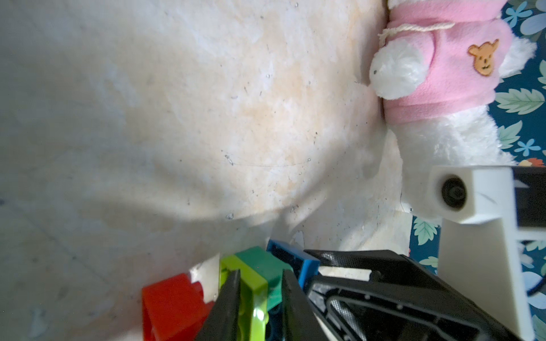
<question>How far is the lime brick at <250, 283> from where the fingertips are?</question>
<answer>7 mm</answer>
